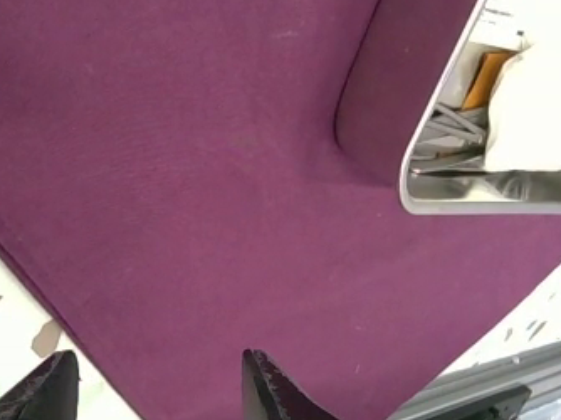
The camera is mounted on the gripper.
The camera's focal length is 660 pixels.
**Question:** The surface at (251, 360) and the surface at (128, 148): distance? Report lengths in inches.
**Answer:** 4.4 inches

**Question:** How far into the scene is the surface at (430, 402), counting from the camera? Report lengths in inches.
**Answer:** 21.6 inches

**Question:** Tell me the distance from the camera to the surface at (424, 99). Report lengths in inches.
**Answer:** 9.8 inches

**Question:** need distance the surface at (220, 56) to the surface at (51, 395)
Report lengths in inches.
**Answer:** 5.7 inches

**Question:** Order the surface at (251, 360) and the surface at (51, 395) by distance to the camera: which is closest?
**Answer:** the surface at (51, 395)

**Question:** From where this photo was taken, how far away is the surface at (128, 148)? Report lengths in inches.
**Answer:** 8.6 inches

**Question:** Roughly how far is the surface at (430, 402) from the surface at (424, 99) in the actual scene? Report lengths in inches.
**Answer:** 14.4 inches

